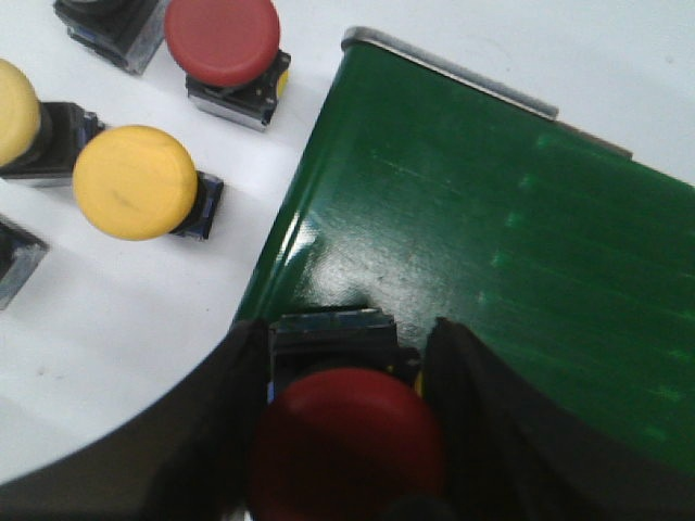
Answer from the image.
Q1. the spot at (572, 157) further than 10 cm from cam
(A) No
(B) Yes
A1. B

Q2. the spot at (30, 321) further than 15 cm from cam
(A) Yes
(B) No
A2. A

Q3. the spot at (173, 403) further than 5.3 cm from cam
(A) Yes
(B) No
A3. A

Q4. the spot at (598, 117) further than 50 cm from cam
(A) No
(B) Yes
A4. A

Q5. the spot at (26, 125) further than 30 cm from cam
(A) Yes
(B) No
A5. B

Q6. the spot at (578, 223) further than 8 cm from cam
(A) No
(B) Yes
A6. B

